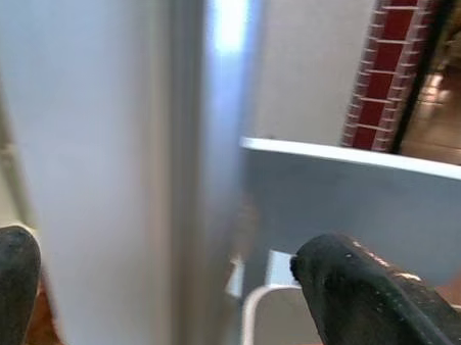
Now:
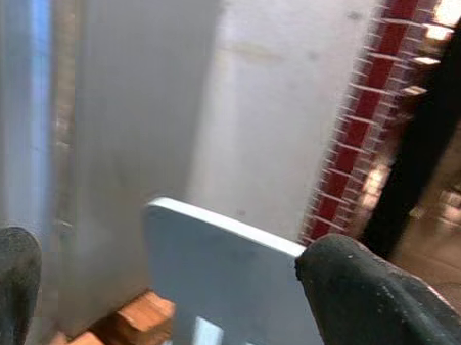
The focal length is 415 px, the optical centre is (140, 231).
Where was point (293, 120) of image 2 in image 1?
[319, 26]
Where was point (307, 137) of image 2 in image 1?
[337, 41]
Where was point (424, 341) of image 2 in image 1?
on the gripper
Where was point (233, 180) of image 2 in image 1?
[258, 105]
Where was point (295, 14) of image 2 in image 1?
out of view
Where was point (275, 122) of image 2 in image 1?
[298, 33]
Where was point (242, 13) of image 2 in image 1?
out of view
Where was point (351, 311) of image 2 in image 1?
on the gripper
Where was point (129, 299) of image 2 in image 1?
hidden
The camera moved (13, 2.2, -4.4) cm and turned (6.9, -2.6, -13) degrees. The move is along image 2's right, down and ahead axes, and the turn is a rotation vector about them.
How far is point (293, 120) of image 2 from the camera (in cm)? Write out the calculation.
In image 1: (319, 26)
Lens distortion: small
Without the rotation = (319, 26) rotated by (-6.9, 2.6, 13) degrees = (369, 126)
Parallax in x = 369 - 293 = 76 px
Pixels from centre = 369 - 140 = 229 px
Depth = (focal length · move right - pixels from centre · move ahead) / parallax = (415 · 13 - 229 · (-4.4)) / 76 = (5395 - (-1007.6)) / 76 = 6402.6 / 76 = 84.2 cm
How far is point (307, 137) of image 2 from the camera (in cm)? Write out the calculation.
In image 1: (337, 41)
Lens distortion: small
Without the rotation = (337, 41) rotated by (-6.9, 2.6, 13) degrees = (384, 144)
Parallax in x = 384 - 307 = 77 px
Pixels from centre = 384 - 140 = 244 px
Depth = (focal length · move right - pixels from centre · move ahead) / parallax = (415 · 13 - 244 · (-4.4)) / 77 = (5395 - (-1073.6)) / 77 = 6468.6 / 77 = 84.0 cm
